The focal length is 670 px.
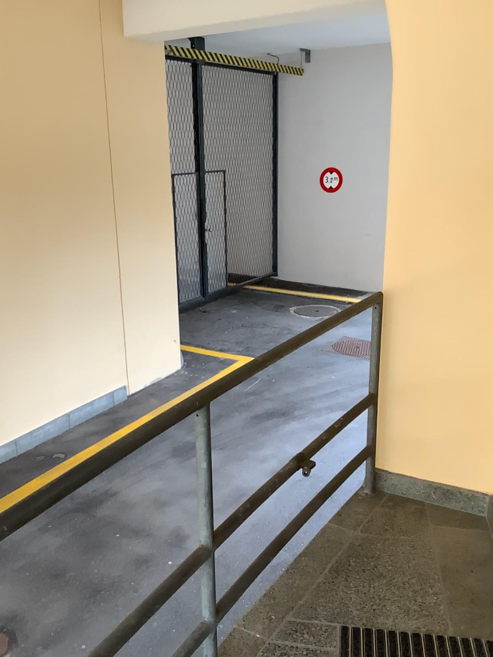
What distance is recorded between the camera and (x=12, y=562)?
402 centimetres

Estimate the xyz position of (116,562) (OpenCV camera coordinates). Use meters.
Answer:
(-0.79, 1.42, 3.99)

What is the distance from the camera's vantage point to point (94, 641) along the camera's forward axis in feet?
11.0

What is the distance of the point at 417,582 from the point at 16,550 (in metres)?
2.74

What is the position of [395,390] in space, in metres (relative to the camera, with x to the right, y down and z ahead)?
(0.66, 0.28, 2.96)

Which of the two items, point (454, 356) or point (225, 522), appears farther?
point (454, 356)

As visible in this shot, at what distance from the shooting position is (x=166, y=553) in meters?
4.10

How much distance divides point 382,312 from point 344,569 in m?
1.06

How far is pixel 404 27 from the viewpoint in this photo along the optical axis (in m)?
2.60

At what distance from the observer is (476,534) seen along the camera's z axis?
2718 millimetres

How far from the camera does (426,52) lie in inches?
102

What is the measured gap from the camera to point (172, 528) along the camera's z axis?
4396 millimetres

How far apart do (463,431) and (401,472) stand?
36 centimetres

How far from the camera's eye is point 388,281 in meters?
2.86

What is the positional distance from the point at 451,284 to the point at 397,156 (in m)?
0.56

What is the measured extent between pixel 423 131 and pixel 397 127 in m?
0.10

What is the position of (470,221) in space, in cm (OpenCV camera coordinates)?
(88, -42, 266)

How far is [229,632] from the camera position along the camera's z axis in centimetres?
215

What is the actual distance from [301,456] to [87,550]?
2.24 m
